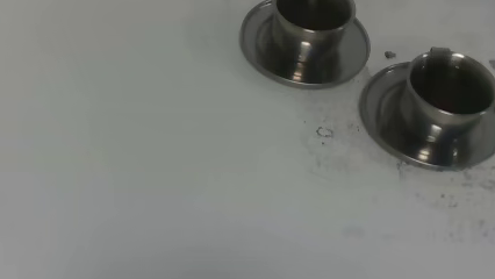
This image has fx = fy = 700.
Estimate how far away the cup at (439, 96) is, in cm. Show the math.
Physical size ≈ 6.2 cm
Edges: (406, 129), (477, 61)
Size in pixels = √((477 − 406)² + (129 − 61)²) = 98 px
Depth = focal length × physical size ÷ size in pixels = 700 × 6.2 ÷ 98 = 44.3 cm
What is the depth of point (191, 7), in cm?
54.2
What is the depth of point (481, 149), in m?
0.460
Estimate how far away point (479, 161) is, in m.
0.455
